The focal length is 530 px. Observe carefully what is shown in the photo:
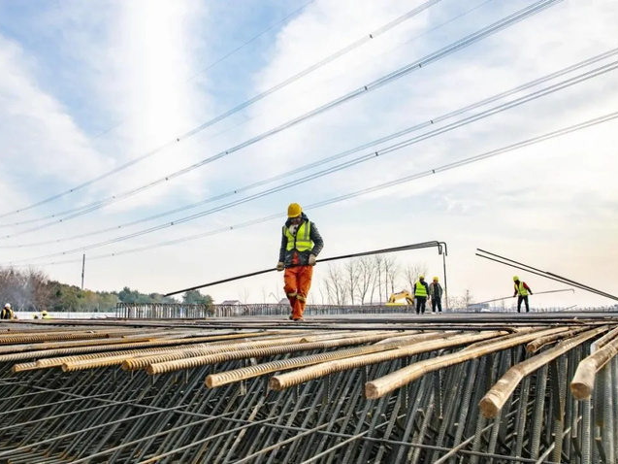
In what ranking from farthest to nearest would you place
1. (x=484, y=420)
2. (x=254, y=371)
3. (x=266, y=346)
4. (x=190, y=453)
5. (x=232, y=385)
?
(x=232, y=385) → (x=190, y=453) → (x=484, y=420) → (x=266, y=346) → (x=254, y=371)

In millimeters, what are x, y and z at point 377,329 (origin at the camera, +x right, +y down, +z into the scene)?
(577, 821, 4426)

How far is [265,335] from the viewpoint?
3727 millimetres

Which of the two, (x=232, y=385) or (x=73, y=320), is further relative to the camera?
(x=73, y=320)

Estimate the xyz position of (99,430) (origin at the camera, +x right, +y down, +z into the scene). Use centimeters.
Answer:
(-183, 174, 454)

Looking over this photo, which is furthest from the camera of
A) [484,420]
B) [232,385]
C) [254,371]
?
[232,385]

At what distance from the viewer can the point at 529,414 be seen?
452 centimetres

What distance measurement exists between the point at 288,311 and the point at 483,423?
69.0ft

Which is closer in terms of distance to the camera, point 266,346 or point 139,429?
point 266,346

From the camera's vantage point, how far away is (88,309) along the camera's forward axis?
57.2 metres

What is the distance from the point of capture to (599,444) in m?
3.01

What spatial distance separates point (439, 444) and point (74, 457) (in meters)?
2.83

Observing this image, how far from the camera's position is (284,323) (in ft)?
19.4

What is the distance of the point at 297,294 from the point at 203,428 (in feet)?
12.1

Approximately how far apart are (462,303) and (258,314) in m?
26.7

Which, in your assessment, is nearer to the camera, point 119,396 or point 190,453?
point 190,453

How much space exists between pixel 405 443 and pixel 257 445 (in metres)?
1.43

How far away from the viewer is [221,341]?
312cm

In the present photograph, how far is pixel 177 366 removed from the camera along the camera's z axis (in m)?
1.95

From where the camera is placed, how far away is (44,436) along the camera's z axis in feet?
14.6

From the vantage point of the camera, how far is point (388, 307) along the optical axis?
26984 millimetres

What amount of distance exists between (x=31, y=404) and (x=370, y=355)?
4663 millimetres

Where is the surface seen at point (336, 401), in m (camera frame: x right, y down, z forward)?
(0.20, 1.24, 3.84)
